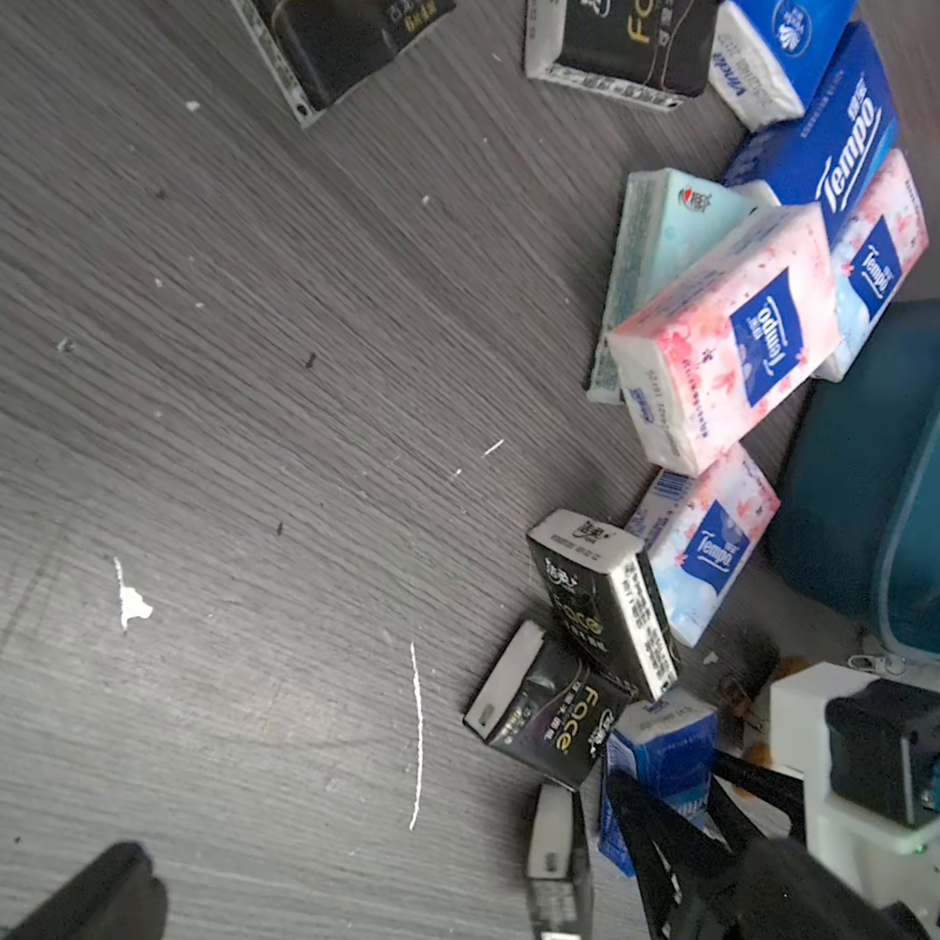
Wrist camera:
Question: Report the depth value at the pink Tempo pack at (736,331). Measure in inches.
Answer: Approx. 7.5 in.

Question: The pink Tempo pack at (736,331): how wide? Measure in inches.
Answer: Approx. 2.1 in.

